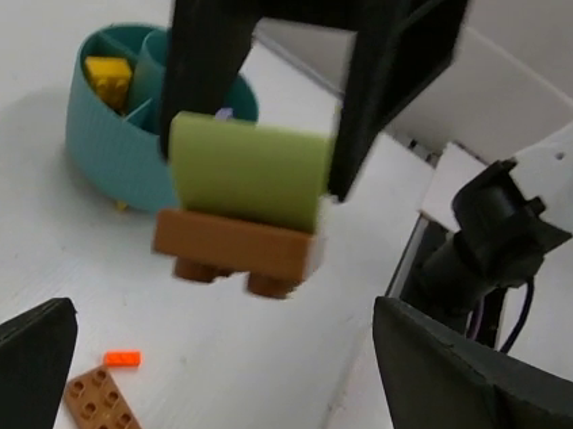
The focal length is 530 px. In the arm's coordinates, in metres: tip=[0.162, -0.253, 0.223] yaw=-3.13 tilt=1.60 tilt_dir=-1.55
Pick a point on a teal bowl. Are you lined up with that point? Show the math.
Teal bowl: at (111, 148)
Spot straight below the gripper: (220, 308)
Offset right in the image ≈ -0.038 m
Offset up in the image ≈ 0.214 m
Image right, in the arm's axes = (cos(yaw), sin(yaw)) = (cos(-3.13), sin(-3.13)) = (-1.000, -0.012)
Image up, in the arm's axes = (-sin(yaw), cos(yaw)) = (0.012, -1.000)
Move = offset right * image right + offset up * image up = -0.038 * (-1.000, -0.012) + 0.214 * (0.012, -1.000) = (0.041, -0.214) m
Goal = tip + move = (0.162, -0.253) + (0.041, -0.214) = (0.203, -0.467) m
Length of the move = sqrt(0.041^2 + (-0.214)^2) = 0.218 m
Lined up (within 0.02 m)? 0.218 >= 0.02, so no
